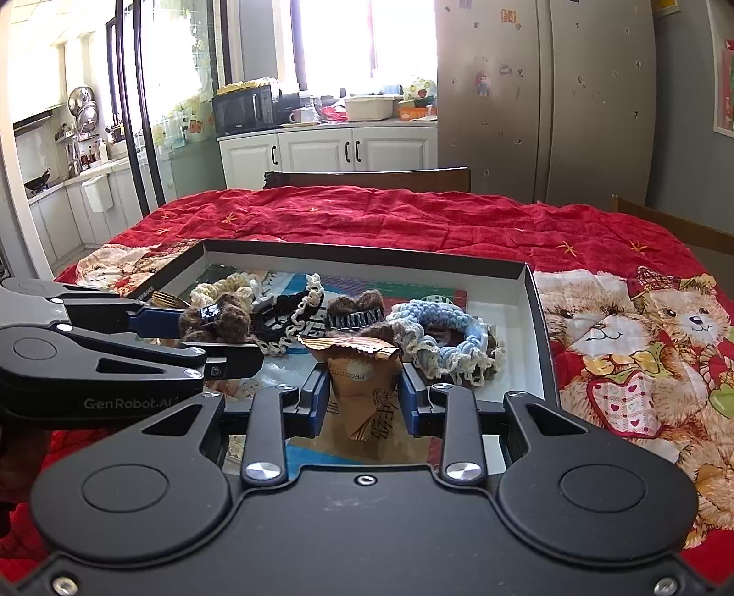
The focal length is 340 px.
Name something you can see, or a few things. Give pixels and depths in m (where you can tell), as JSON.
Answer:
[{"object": "red quilted cloth", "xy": [413, 220], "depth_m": 0.437}, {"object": "blue-and-white crocheted scrunchie", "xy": [445, 339]}, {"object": "steel fridge", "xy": [545, 96], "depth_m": 0.990}, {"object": "bronze snack packet", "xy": [362, 372], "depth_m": 0.134}, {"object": "microwave", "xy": [245, 107], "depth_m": 1.746}]

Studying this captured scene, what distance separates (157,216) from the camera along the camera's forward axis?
21.87 inches

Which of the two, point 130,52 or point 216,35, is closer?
point 130,52

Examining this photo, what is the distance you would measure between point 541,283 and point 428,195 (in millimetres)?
267

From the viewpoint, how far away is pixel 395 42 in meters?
1.702

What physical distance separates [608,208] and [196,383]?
147.8cm

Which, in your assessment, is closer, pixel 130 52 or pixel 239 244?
pixel 239 244

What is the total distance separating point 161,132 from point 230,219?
169.3 centimetres

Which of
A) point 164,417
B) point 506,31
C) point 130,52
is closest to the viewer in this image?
point 164,417

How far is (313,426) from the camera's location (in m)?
0.095

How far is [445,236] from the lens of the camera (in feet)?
1.283

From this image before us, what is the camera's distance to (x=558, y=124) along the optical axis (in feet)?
3.368

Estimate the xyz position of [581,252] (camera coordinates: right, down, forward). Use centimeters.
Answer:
(25.5, -4.3, 34.5)

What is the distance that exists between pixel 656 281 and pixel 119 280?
25.35 inches

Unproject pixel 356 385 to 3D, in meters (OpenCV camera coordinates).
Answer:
(-0.003, 0.039, 0.135)

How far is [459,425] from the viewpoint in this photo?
0.074 metres

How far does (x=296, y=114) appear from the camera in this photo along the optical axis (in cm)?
179.3

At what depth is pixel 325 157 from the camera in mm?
1764
